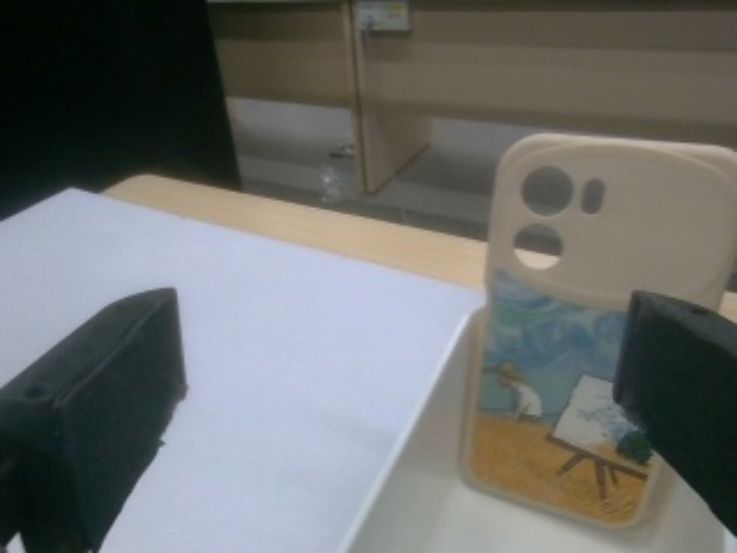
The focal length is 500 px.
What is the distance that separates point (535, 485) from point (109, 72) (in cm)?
149.6

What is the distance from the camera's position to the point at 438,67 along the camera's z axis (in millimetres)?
1566

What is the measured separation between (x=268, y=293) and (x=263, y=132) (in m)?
2.37

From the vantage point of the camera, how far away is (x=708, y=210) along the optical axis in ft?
0.54

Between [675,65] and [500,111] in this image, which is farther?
[500,111]

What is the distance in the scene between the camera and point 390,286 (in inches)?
15.86

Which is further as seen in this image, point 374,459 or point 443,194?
point 443,194

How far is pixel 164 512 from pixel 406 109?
1622 mm

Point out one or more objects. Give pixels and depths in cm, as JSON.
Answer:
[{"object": "cream phone case", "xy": [602, 335], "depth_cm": 19.3}]

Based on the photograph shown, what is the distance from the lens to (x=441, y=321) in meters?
0.36

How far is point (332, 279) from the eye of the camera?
417 millimetres

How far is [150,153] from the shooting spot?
151.3 centimetres

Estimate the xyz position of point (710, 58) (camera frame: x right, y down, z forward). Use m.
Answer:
(0.827, -0.527, 1.230)

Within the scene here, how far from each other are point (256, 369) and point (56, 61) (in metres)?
1.24

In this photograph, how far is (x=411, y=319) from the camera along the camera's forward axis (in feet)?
1.21

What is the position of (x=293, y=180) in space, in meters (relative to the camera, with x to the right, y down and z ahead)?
(-0.315, -0.401, 2.094)

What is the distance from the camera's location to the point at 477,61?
4.919 feet

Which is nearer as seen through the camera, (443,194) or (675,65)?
(675,65)
